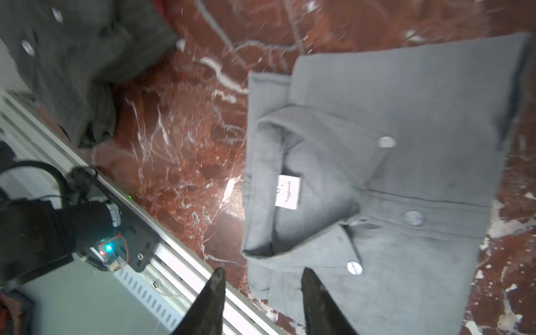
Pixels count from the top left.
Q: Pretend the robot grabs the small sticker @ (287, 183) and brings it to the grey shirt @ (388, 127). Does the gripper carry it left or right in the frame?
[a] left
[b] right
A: b
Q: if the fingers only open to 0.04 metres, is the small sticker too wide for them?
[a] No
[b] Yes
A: a
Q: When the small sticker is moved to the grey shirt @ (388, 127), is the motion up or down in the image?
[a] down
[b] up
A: b
